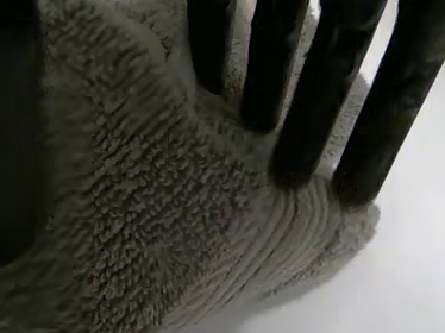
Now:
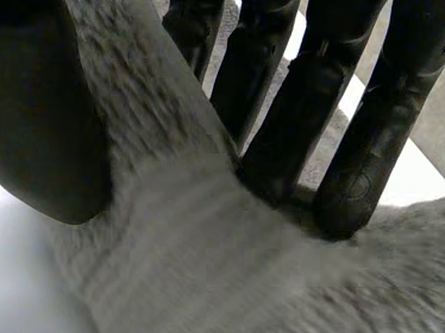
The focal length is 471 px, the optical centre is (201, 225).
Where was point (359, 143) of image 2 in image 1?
moved
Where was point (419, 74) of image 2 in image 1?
on the gripper
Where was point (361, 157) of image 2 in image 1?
moved
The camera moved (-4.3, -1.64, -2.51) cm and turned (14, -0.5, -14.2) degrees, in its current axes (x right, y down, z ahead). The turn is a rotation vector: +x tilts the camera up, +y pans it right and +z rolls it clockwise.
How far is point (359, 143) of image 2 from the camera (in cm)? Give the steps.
In image 1: it moved, so can't triangulate
Estimated depth ≈ 11.8 cm
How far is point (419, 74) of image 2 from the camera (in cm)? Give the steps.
In image 1: it moves with the camera, so can't triangulate
Estimated depth ≈ 11.5 cm
